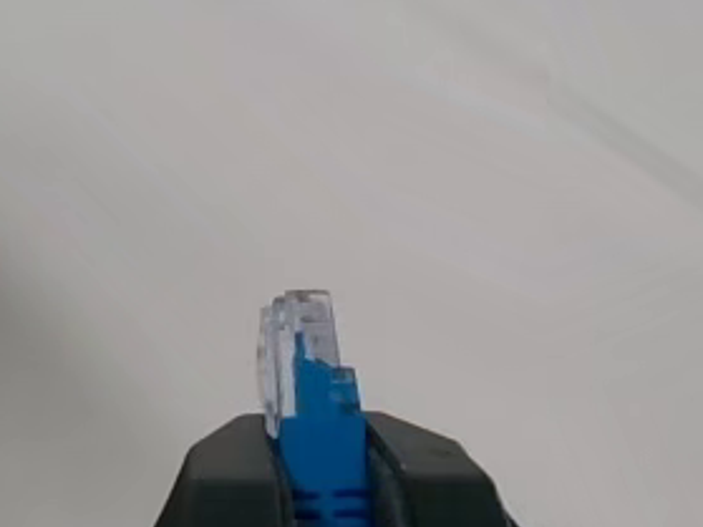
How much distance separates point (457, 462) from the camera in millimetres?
83

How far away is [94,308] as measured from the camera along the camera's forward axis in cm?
21.3

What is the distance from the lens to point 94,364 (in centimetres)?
20.5

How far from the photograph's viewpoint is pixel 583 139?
23.9cm

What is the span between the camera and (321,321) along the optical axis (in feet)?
0.337

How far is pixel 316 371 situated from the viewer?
0.092 metres
